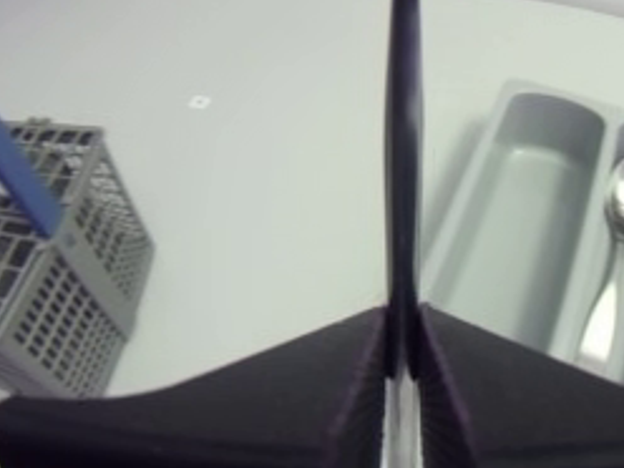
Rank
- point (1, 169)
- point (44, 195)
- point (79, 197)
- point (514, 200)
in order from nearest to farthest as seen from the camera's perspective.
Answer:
point (1, 169)
point (44, 195)
point (79, 197)
point (514, 200)

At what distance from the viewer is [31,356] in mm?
283

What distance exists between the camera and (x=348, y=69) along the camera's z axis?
0.526 meters

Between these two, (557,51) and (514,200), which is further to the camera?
(557,51)

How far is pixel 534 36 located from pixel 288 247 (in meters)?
0.342

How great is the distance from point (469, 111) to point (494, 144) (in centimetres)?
10.5

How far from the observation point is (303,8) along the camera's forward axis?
0.599 m

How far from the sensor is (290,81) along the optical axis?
1.720 ft

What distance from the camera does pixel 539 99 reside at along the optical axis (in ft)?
1.296

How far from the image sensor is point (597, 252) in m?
0.365

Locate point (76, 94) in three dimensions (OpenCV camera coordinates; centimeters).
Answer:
(-25.3, -13.9, 55.8)

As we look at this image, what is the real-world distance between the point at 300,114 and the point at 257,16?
0.181 meters

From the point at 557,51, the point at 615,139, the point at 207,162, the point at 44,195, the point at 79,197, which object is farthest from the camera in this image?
the point at 557,51

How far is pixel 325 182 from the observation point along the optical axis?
44.2cm

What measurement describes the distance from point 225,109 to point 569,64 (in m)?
0.333

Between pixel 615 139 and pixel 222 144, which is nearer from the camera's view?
pixel 615 139

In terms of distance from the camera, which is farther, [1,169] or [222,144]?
[222,144]

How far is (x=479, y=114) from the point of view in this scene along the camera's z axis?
469 millimetres

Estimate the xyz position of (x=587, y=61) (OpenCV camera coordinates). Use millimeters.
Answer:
(268, -168, 496)

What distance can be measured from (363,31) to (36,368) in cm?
44.5

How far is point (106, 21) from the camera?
643mm

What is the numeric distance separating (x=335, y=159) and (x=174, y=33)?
279mm

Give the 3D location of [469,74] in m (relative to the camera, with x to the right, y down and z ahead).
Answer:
(0.144, -0.148, 0.501)
